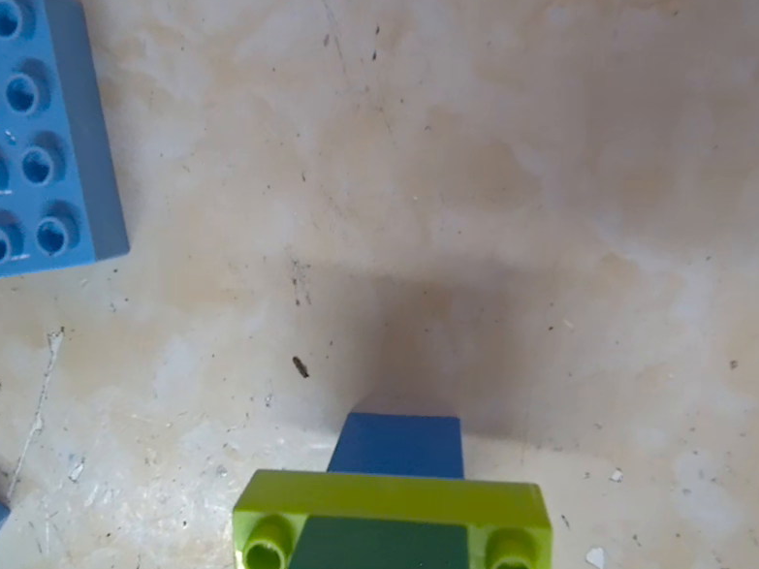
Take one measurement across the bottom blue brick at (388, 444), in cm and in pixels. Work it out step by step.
Real size ≈ 3.3 cm
Endpoints: (337, 442), (462, 448)
Size in the image = √((462 - 337)² + (448 - 442)²) = 125 px
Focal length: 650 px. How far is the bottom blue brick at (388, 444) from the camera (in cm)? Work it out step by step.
Depth = focal length × real size / size in the image = 650 × 3.3 / 125 = 17.2 cm
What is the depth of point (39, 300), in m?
0.193
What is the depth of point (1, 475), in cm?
20.7
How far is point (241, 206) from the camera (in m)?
0.179
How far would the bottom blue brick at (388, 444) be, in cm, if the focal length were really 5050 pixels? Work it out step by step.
Depth = focal length × real size / size in the image = 5050 × 3.3 / 125 = 133.3 cm
